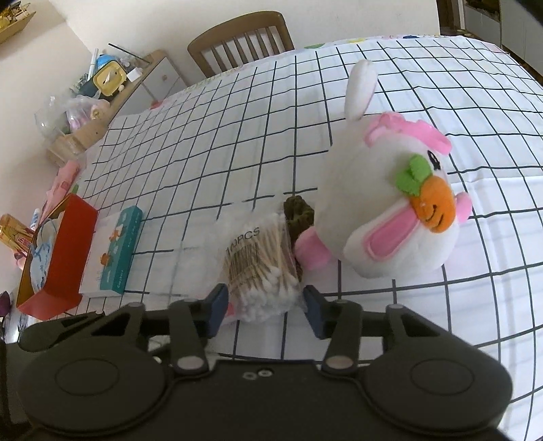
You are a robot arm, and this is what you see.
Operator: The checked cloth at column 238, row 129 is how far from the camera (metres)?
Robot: 0.315 metres
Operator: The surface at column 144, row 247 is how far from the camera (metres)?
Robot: 0.273 metres
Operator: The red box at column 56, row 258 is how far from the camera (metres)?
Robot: 0.262 metres
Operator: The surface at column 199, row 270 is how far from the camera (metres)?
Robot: 0.223 metres
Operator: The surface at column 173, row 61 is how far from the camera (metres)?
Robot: 0.965 metres
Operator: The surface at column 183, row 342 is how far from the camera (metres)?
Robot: 0.065 metres
